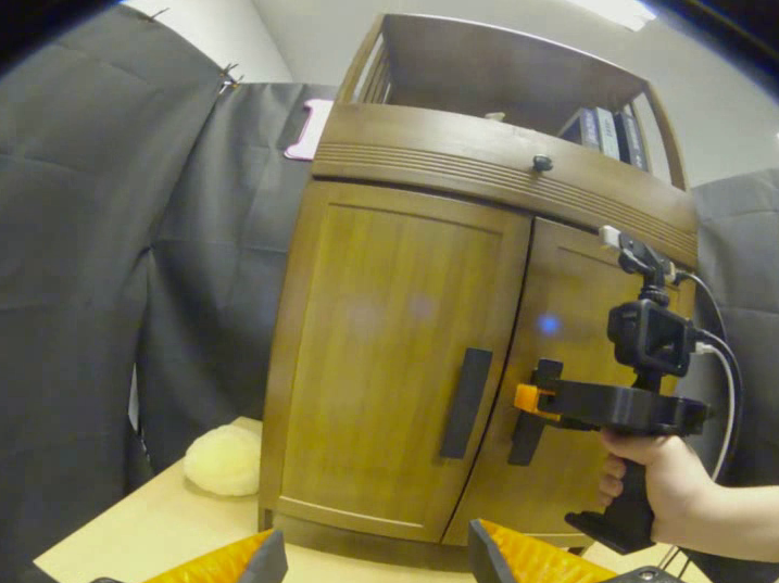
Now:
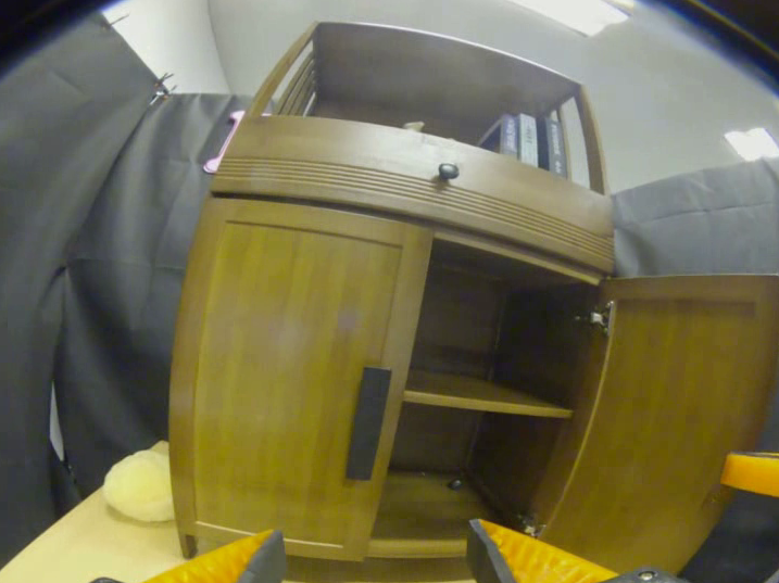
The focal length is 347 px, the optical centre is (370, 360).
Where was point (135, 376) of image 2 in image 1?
[220, 342]
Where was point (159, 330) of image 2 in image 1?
[246, 309]
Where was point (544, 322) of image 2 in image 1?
hidden
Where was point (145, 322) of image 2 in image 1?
[232, 293]
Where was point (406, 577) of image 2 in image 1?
hidden
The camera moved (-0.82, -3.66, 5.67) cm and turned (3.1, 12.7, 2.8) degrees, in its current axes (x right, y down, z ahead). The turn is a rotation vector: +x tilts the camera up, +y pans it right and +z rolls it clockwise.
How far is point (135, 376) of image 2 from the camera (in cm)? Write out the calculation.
In image 1: (220, 342)
Lens distortion: too large to triangulate
Depth ≈ 84.7 cm
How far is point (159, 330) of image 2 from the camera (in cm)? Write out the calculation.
In image 1: (246, 309)
Lens distortion: too large to triangulate
Depth ≈ 85.9 cm
